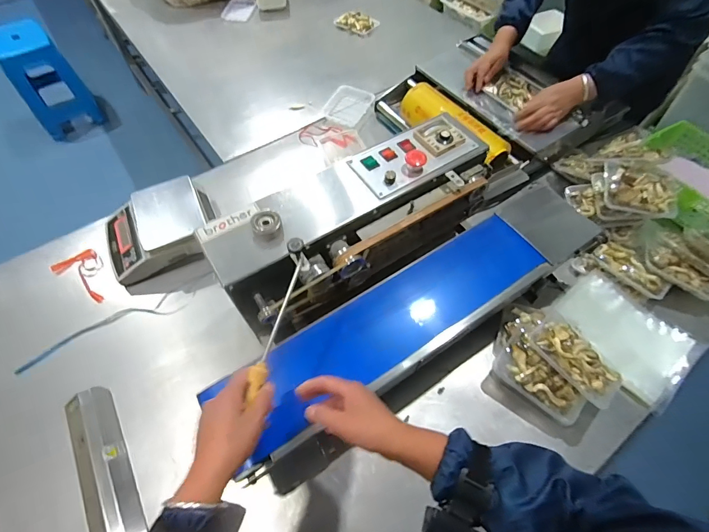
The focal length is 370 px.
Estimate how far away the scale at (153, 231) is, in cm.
86.7
